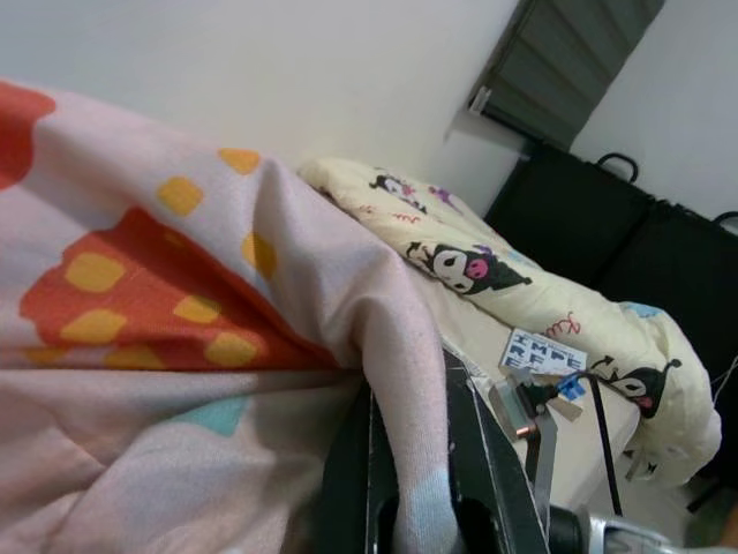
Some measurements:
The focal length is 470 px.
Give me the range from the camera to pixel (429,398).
0.072 metres
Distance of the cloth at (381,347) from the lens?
0.077 metres
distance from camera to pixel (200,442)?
0.086 metres
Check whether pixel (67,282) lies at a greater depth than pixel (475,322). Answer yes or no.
No
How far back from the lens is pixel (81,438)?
0.092 metres
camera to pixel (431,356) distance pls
0.076 metres
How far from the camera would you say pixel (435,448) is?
0.068 metres
